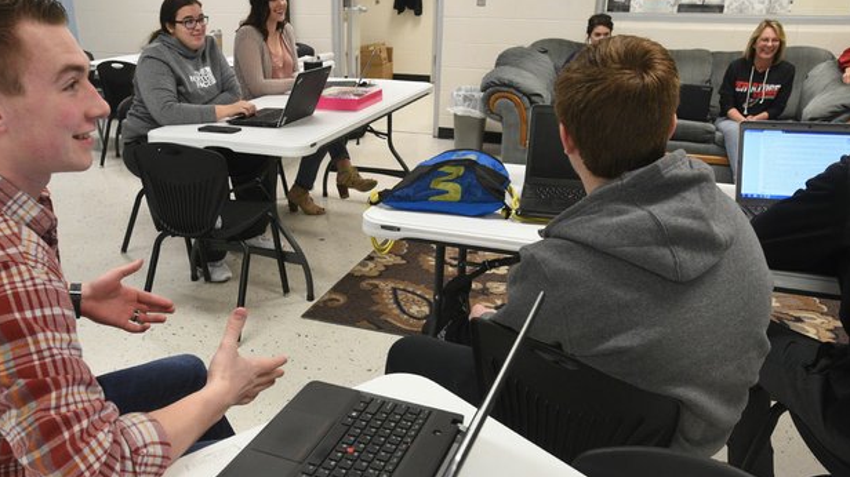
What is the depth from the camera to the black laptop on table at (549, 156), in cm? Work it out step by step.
Edge pixels: (550, 105), (534, 220)
True size across the view ≈ 35.8 cm
Size in pixels = √((550 - 534)² + (220 - 105)²) = 116 px
Focal length ≈ 660 px
Depth = focal length × true size / size in pixels = 660 × 35.8 / 116 = 203.7 cm
